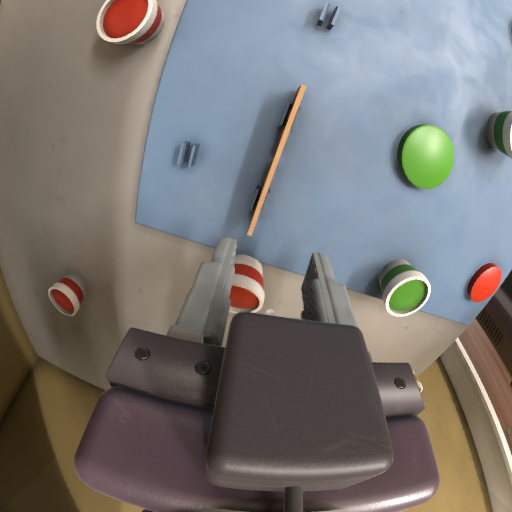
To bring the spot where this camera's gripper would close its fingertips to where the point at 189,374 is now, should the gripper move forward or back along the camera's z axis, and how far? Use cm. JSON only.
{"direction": "back", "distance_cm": 9.6}

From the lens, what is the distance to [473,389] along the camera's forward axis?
62.9 cm

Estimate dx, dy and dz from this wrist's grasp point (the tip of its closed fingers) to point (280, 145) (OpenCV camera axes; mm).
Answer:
(6, -72, -14)

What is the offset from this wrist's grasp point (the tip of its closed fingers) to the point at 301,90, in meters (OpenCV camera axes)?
(0.017, -0.101, -0.032)

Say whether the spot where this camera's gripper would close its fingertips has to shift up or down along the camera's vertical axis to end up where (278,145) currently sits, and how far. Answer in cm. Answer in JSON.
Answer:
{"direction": "up", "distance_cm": 7.3}

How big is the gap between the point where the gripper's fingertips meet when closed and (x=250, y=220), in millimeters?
49

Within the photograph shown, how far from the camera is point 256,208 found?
167 millimetres

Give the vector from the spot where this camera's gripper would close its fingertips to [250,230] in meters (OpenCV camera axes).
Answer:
(-0.013, -0.023, 0.018)

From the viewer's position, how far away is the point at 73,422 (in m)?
0.343

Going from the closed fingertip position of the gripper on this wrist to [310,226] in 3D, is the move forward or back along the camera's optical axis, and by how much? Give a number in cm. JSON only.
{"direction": "forward", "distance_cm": 4.3}

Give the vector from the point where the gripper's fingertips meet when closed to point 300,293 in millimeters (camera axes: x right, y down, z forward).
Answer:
(35, 31, 89)

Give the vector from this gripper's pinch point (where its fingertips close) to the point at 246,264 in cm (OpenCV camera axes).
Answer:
(-1.7, 0.2, 5.1)

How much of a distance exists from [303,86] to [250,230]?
0.100 meters

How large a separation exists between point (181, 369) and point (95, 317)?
0.312 meters

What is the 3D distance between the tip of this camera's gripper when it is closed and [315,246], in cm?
6.8

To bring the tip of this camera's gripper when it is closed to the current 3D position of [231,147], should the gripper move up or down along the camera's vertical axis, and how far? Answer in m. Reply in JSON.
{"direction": "up", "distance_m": 0.083}

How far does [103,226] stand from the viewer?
0.728ft

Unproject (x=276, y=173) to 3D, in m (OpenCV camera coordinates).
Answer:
(0.015, -0.060, 0.181)

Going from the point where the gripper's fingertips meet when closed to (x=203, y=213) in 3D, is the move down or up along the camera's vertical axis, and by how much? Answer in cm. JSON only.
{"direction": "up", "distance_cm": 3.9}
